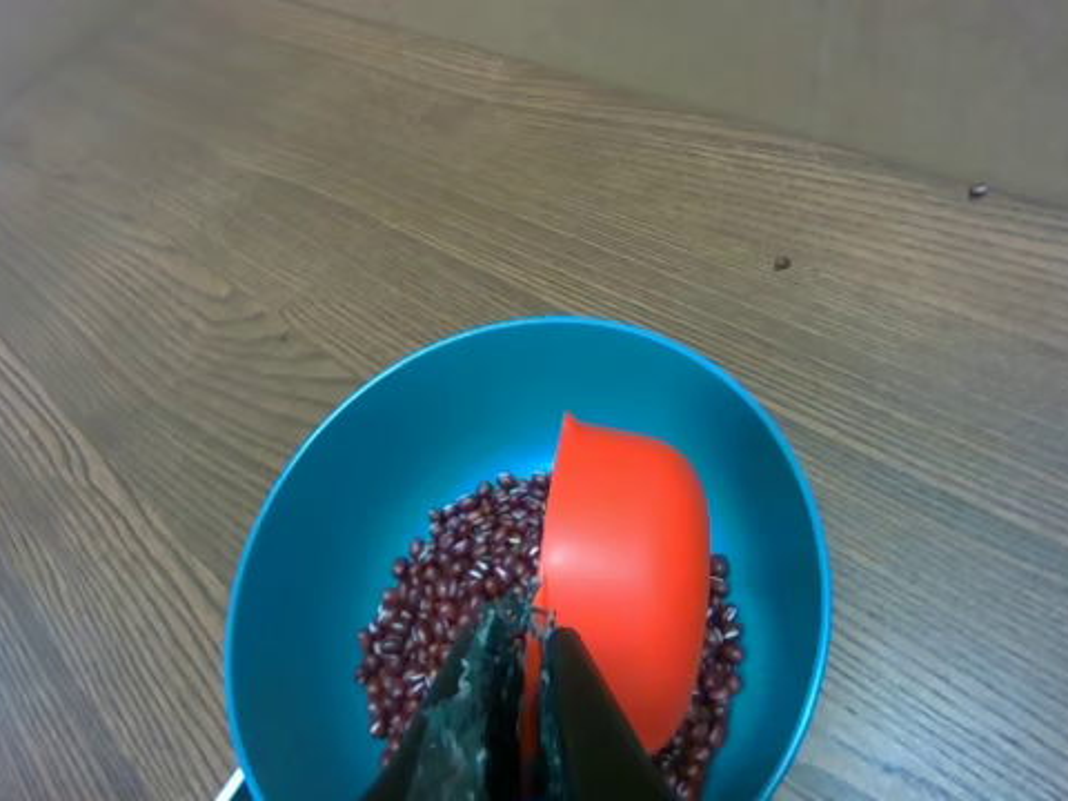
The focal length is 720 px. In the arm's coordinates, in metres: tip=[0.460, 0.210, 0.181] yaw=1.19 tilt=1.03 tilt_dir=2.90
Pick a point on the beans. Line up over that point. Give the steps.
Beans: pixel (450, 606)
Going straight down, the gripper lands at: (664, 794)
Gap right in the picture ≈ -0.062 m
Gap up in the picture ≈ 0.053 m
Picture right, in the arm's axes = (cos(yaw), sin(yaw)) = (cos(1.19), sin(1.19)) = (0.372, 0.928)
Picture up, in the arm's axes = (-sin(yaw), cos(yaw)) = (-0.928, 0.372)
Move = gap right * picture right + gap up * picture up = -0.062 * (0.372, 0.928) + 0.053 * (-0.928, 0.372) = (-0.072, -0.038) m
Target = tip + move = (0.460, 0.210) + (-0.072, -0.038) = (0.388, 0.172) m
Distance to move = sqrt((-0.072)^2 + (-0.038)^2) = 0.081 m
Lined up before moving (within 0.02 m)? 0.081 >= 0.02, so no
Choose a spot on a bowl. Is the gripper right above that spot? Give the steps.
Bowl: pixel (314, 566)
Going straight down, the gripper lands at: (664, 794)
Gap right in the picture ≈ -0.102 m
Gap up in the picture ≈ 0.061 m
Picture right, in the arm's axes = (cos(yaw), sin(yaw)) = (cos(1.19), sin(1.19)) = (0.372, 0.928)
Picture up, in the arm's axes = (-sin(yaw), cos(yaw)) = (-0.928, 0.372)
Move = gap right * picture right + gap up * picture up = -0.102 * (0.372, 0.928) + 0.061 * (-0.928, 0.372) = (-0.095, -0.072) m
Target = tip + move = (0.460, 0.210) + (-0.095, -0.072) = (0.365, 0.138) m
Distance to move = sqrt((-0.095)^2 + (-0.072)^2) = 0.119 m
Lined up (within 0.02 m)? 0.119 >= 0.02, so no
